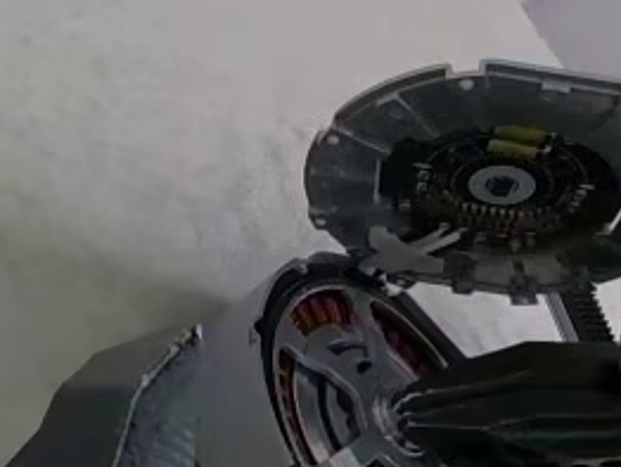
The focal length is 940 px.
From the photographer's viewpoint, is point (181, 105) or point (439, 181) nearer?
point (439, 181)

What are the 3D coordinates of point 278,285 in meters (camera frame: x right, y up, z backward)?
(-0.008, -0.013, -0.224)

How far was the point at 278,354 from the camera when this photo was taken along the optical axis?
212 millimetres

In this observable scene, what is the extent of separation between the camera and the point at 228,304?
250mm

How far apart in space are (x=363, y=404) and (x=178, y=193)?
0.272ft

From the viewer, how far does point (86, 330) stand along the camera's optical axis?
0.676 feet

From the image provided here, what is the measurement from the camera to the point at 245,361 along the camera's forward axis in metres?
0.210

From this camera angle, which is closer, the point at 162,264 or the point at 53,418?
the point at 53,418

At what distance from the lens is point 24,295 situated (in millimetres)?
200

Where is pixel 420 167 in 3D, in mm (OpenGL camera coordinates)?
(22, 13, -186)

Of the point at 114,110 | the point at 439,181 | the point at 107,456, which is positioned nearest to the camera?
the point at 107,456

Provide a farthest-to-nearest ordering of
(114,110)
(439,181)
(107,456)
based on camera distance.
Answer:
(114,110) > (439,181) > (107,456)

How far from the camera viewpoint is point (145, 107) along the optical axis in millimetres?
278

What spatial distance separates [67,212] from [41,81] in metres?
0.045

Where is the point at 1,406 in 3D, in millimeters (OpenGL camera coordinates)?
(-60, -34, -178)

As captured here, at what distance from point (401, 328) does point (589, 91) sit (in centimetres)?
10.6

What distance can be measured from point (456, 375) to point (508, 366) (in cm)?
1.3

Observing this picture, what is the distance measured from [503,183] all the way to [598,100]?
3.1 centimetres

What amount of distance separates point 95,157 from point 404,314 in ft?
0.302

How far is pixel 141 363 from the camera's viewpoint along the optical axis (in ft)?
0.279

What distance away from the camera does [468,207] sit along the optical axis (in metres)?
0.197

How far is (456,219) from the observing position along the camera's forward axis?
20.1 centimetres

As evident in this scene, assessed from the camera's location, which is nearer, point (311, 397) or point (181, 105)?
point (311, 397)
